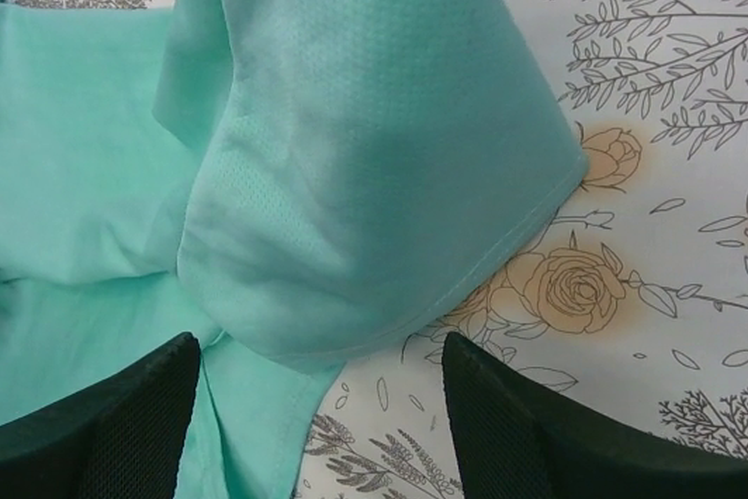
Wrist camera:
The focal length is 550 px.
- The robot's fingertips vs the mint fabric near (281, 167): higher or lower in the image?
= lower
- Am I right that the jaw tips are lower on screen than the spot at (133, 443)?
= no
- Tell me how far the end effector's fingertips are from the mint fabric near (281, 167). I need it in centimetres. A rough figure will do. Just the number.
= 5
